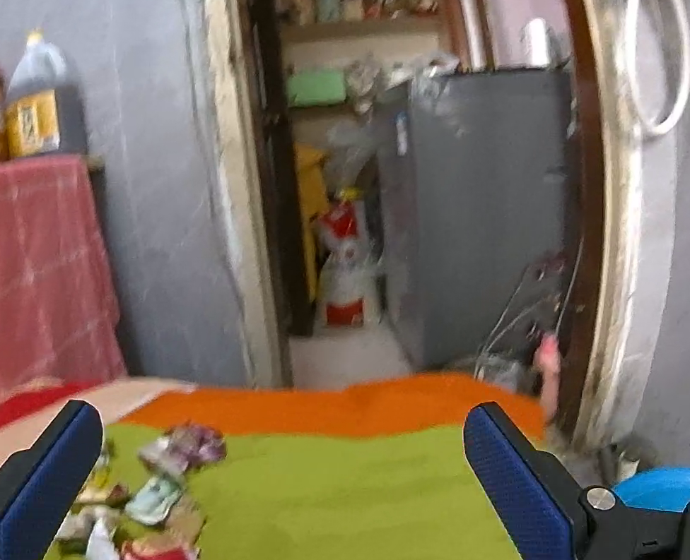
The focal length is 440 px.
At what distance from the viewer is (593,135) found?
0.730 m

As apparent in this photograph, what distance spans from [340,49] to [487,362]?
148.3 cm

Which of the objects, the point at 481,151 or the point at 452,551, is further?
the point at 481,151

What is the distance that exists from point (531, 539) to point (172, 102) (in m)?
0.712

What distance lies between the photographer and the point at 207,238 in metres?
0.687

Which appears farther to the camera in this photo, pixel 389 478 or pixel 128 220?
pixel 128 220

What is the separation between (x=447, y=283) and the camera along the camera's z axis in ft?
3.621

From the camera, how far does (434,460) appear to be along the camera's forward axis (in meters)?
0.252

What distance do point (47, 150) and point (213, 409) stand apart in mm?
519

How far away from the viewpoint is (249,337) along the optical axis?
74.7 cm

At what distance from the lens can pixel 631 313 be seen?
29.27 inches

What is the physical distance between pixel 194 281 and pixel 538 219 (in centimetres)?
86.7

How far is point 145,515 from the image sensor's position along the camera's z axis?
0.216 metres

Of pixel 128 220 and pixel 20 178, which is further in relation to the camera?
pixel 128 220

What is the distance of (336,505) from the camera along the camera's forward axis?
0.743 feet

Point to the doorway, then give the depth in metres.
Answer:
(352, 125), 1.699 metres

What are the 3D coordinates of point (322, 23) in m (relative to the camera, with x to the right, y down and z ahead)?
(-0.064, -1.132, 1.684)

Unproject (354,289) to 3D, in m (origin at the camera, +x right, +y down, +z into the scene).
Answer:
(0.036, 0.037, 1.647)
